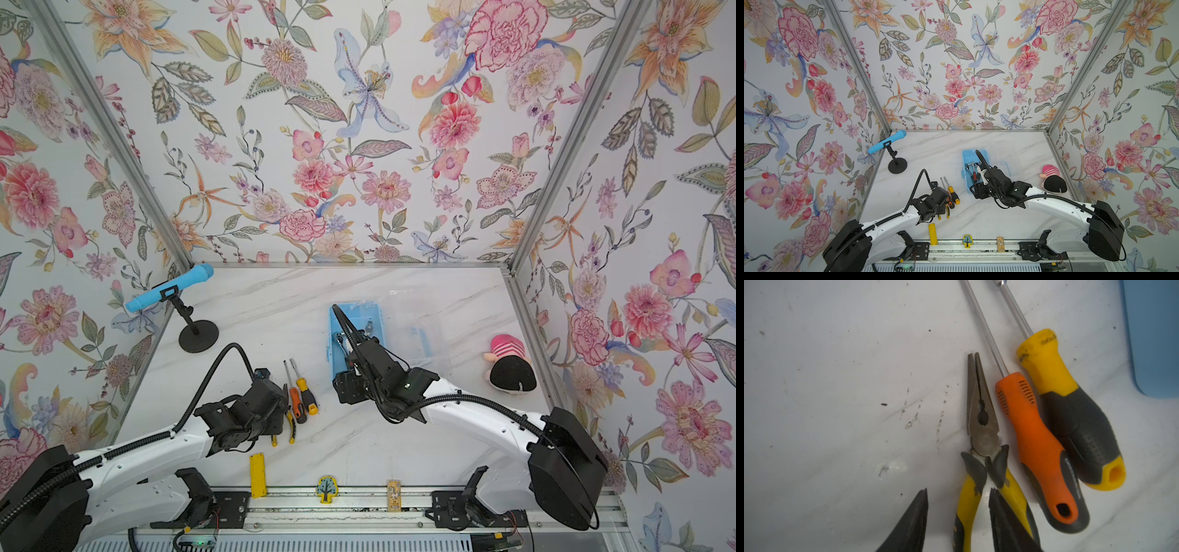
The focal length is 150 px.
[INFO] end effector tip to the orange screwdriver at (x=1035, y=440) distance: 0.060 metres
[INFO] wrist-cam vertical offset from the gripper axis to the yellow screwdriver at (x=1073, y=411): up: 0.045 metres
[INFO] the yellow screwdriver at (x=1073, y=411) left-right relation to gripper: right
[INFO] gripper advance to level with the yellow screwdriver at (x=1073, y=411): 0.024 metres
